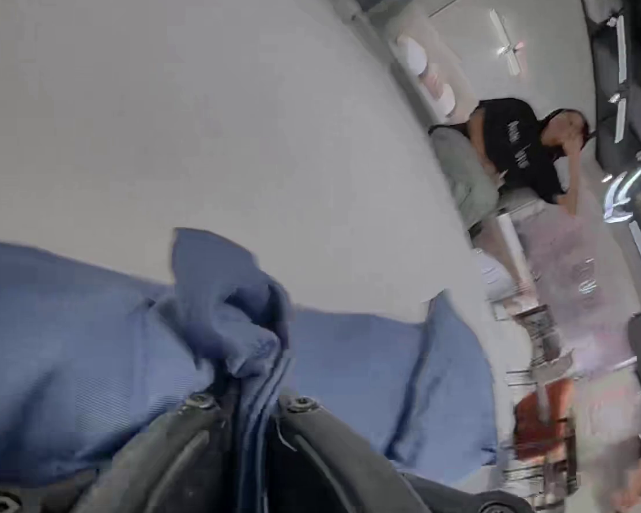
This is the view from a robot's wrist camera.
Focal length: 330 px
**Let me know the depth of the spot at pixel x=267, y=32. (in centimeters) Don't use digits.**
Thirty-one centimetres.

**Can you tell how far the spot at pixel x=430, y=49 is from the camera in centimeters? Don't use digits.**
Two hundred sixty-one centimetres.

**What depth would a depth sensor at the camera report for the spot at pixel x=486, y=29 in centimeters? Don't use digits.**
Two hundred fifty-eight centimetres.

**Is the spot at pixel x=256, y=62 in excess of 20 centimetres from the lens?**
Yep.

